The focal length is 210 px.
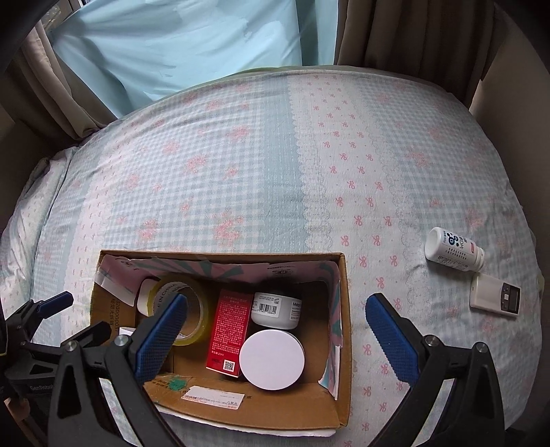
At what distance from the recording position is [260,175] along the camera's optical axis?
0.364m

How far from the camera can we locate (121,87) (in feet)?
2.154

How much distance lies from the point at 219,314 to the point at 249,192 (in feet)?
0.665

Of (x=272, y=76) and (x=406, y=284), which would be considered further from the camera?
(x=272, y=76)

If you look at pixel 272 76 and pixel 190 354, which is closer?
pixel 190 354

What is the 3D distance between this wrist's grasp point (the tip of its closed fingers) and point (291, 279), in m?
0.129

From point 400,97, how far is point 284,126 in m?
0.373

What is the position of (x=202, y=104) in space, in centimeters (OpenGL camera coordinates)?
(-20.1, 35.5, -48.2)

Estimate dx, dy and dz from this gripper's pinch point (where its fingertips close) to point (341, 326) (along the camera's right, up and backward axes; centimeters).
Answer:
(5.9, -4.8, -4.4)

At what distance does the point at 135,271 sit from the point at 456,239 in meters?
0.478

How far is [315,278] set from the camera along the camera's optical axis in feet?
0.835

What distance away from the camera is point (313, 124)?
0.403 meters

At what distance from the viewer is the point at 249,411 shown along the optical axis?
0.149 meters

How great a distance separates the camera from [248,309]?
24.1cm

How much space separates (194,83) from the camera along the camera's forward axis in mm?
712

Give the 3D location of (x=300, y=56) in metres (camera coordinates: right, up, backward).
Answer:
(0.101, 0.715, -0.633)

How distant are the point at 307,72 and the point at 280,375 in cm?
70.6

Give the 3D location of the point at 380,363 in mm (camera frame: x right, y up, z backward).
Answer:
(145, -181, -227)

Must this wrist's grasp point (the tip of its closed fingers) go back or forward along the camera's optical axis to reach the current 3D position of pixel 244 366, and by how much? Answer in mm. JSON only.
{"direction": "forward", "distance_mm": 73}

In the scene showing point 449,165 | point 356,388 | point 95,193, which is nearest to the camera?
point 356,388

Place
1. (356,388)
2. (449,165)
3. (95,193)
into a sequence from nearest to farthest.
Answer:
(356,388) < (449,165) < (95,193)

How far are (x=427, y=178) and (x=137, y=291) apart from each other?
55.5cm

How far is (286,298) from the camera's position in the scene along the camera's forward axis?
0.231 metres

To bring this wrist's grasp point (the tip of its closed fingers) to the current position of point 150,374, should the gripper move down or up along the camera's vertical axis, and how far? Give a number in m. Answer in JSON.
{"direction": "down", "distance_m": 0.024}

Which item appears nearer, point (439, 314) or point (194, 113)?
point (439, 314)

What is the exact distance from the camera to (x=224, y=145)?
406mm

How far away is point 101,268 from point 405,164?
1.783ft
